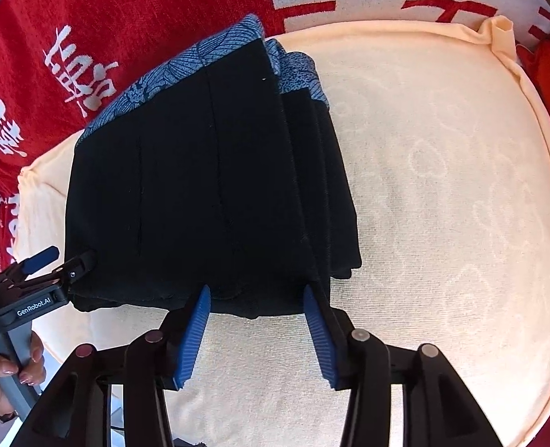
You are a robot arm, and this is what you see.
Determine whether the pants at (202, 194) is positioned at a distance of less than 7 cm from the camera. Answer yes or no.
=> No
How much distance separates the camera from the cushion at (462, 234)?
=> Approx. 13.6 cm
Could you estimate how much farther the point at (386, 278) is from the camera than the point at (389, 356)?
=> Approx. 8.7 cm
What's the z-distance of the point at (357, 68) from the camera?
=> Approx. 17.2 cm
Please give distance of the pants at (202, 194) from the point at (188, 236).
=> Approx. 2.6 cm
